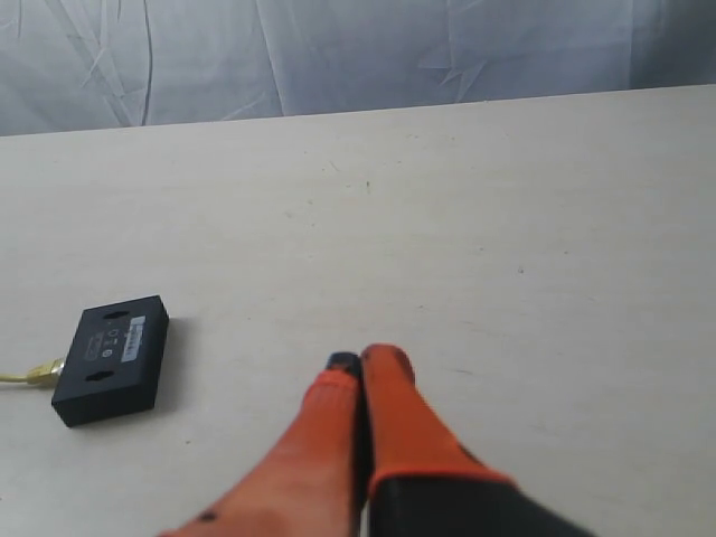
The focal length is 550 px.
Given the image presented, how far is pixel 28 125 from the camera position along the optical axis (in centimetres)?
88.8

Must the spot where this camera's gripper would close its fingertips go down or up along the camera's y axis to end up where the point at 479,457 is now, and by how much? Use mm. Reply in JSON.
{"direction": "down", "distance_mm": 76}

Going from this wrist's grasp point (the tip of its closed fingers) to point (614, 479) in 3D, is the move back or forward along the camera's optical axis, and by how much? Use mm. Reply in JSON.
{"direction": "forward", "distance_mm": 154}

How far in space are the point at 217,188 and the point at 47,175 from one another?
0.21m

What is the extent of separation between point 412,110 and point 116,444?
1.577 feet

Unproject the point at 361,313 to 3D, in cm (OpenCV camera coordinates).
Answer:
(0.4, 4.6, 38.5)

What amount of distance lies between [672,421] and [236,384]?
24.9 centimetres

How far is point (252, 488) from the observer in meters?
0.07

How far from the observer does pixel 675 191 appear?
46.5 centimetres

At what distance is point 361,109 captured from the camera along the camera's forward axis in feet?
2.56

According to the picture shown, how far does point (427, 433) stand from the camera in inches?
3.30

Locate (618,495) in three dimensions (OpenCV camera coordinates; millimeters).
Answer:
(126, 119, 268)

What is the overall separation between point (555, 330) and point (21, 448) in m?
0.33

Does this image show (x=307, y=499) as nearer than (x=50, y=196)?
Yes

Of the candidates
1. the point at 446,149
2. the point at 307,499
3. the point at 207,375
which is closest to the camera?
the point at 307,499

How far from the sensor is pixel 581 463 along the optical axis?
0.28 metres

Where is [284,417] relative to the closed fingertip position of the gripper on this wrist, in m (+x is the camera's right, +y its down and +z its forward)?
(-0.044, 0.065, 0.203)

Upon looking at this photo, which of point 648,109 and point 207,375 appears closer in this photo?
point 207,375

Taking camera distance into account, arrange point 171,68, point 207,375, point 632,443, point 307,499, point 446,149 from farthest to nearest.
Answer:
point 171,68, point 446,149, point 207,375, point 632,443, point 307,499

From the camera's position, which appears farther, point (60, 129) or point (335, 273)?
point (60, 129)

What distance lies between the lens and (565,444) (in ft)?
0.95

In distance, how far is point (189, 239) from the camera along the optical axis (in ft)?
1.58

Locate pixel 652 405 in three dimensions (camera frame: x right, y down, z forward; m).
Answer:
(0.162, 0.086, 0.305)

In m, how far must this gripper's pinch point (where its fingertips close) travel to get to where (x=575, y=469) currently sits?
0.21

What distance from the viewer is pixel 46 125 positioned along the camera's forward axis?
0.88 metres

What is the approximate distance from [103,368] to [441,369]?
8.02 inches

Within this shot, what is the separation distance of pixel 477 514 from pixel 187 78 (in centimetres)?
82.6
